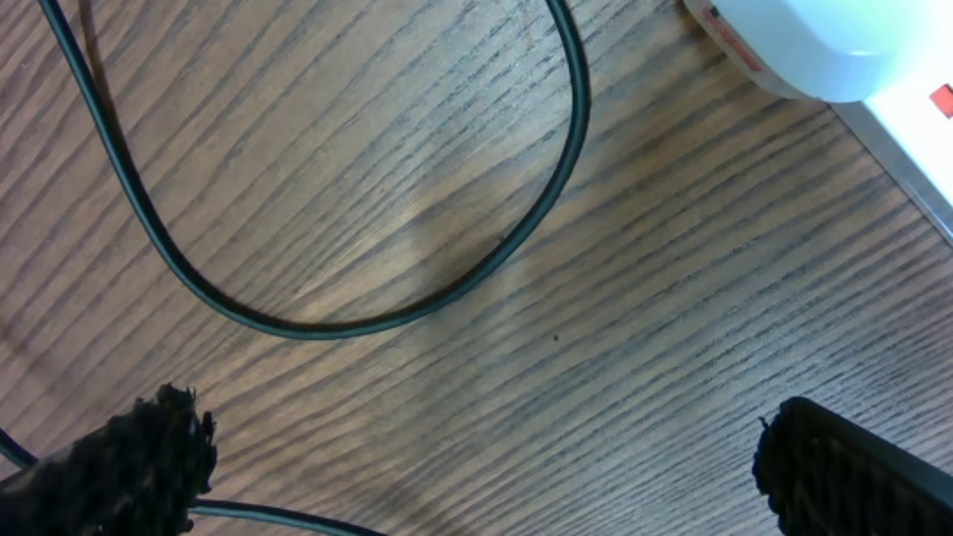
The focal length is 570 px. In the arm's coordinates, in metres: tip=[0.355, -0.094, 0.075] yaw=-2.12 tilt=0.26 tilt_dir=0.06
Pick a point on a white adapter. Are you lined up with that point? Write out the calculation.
White adapter: pixel (878, 4)
Where the gripper would land: (540, 271)
Gap right in the image ≈ 0.060 m
Gap up in the image ≈ 0.069 m
Image right, in the arm's axes = (cos(yaw), sin(yaw)) = (cos(-2.12), sin(-2.12)) = (-0.522, -0.853)
Image up, in the arm's axes = (-sin(yaw), cos(yaw)) = (0.853, -0.522)
Move = gap right * image right + gap up * image up = 0.060 * (-0.522, -0.853) + 0.069 * (0.853, -0.522) = (0.028, -0.087) m
New position = tip + move = (0.355, -0.094) + (0.028, -0.087) = (0.383, -0.181) m
Distance to move = sqrt(0.028^2 + (-0.087)^2) = 0.091 m
Lined up (within 0.02 m)? 0.091 >= 0.02, so no
